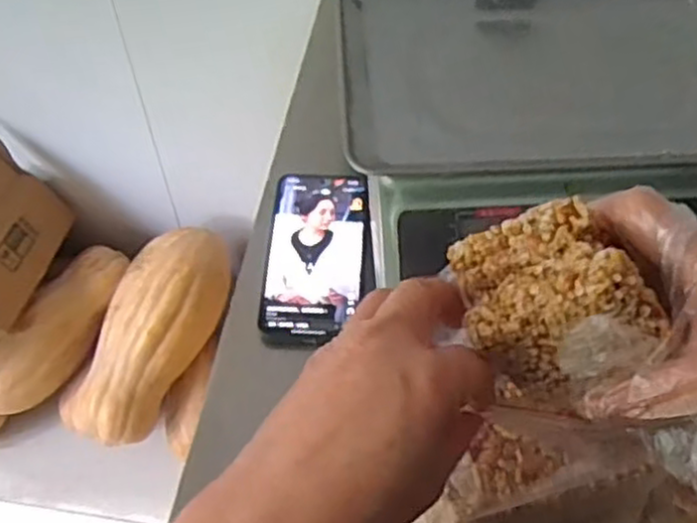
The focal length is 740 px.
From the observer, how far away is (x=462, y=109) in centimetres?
55.8

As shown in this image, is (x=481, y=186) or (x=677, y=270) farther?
(x=481, y=186)

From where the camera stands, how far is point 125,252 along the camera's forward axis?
1.34 m

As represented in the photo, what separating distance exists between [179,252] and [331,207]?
1.961 ft

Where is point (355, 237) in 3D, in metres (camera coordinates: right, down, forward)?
(0.006, -0.020, 0.611)

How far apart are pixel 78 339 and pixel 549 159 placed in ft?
3.20

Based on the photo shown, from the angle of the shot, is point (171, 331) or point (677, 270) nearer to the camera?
point (677, 270)

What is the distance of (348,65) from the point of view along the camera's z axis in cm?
55.7

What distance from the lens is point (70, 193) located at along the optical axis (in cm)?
125.9

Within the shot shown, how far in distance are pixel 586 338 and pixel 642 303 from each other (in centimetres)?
3.4

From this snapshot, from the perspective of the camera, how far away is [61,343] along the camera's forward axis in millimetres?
1243

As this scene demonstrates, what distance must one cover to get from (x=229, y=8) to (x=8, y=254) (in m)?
0.52

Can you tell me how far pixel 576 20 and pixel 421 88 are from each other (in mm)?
165

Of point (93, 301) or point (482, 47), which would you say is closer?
point (482, 47)

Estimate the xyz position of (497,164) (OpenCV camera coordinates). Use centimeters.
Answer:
(10.7, -7.0, 52.8)

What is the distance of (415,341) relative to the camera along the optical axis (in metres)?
0.27

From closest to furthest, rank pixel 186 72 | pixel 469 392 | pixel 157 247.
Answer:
pixel 469 392 → pixel 186 72 → pixel 157 247

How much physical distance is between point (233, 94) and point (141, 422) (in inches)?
20.44

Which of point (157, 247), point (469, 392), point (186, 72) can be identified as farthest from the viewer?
point (157, 247)

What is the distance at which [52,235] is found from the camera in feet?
4.04

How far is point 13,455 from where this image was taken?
4.266ft

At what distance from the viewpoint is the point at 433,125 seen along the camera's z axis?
541 millimetres

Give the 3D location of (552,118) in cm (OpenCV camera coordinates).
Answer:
(15.4, -10.8, 55.4)
